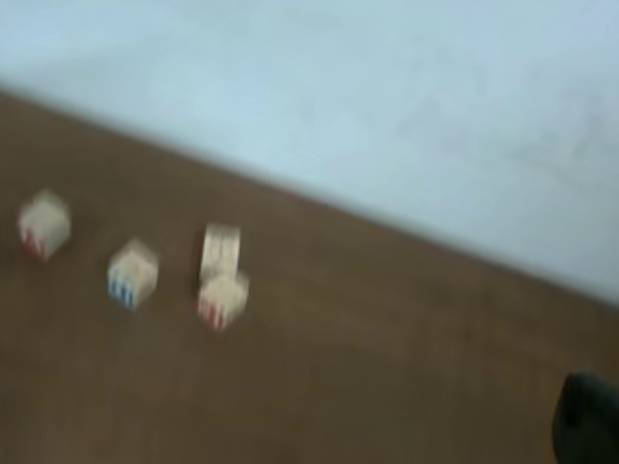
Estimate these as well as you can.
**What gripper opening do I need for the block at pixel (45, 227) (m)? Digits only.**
0.048

